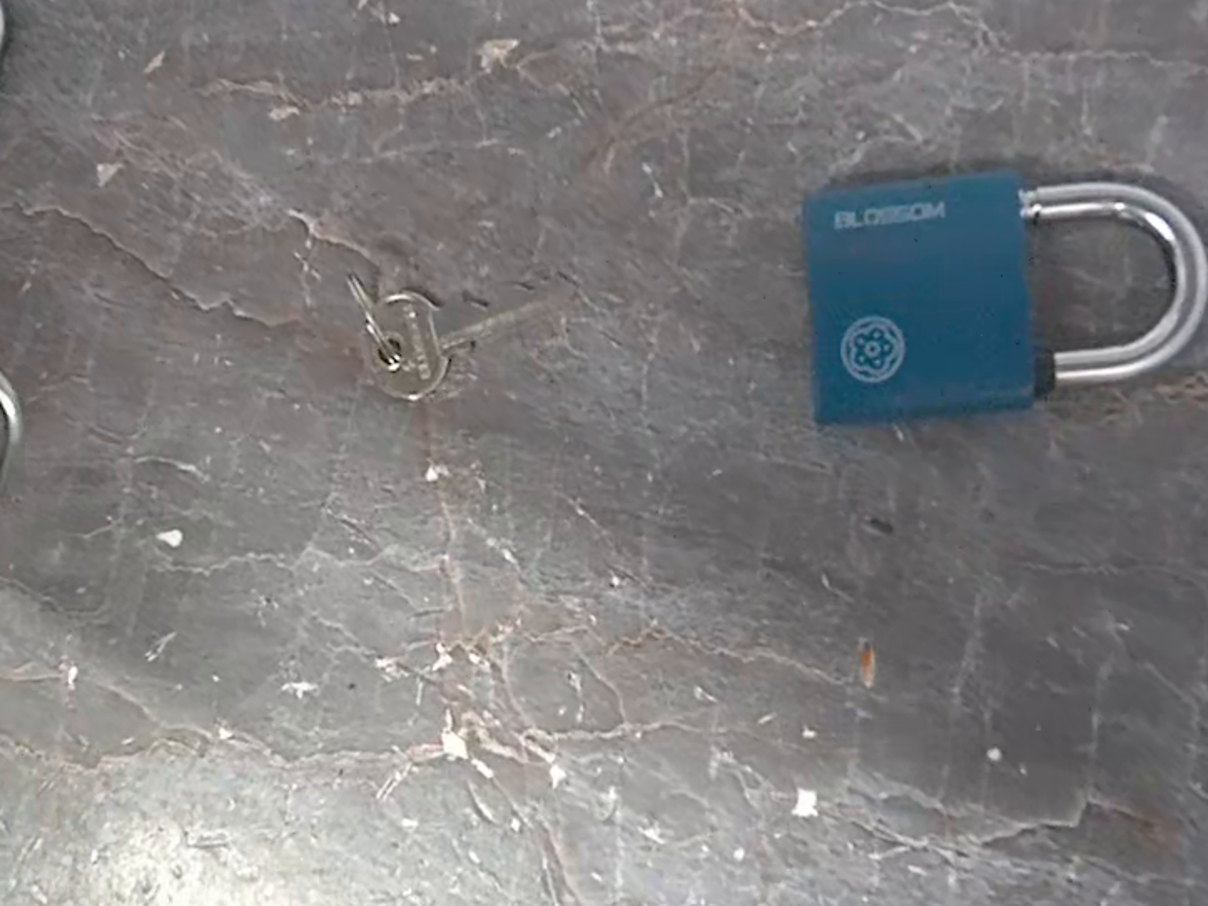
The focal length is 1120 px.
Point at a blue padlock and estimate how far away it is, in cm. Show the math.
Position in the image: (919, 300)
Endpoints: (997, 170), (1020, 410)
Size in the image = √((1020 - 997)² + (410 - 170)²) = 241 px
Physical size ≈ 3.7 cm
Depth = focal length × physical size / size in the image = 1120 × 3.7 / 241 = 17.2 cm
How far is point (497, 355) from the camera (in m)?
0.216
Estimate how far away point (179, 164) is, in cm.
23.8
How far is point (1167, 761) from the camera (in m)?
0.182
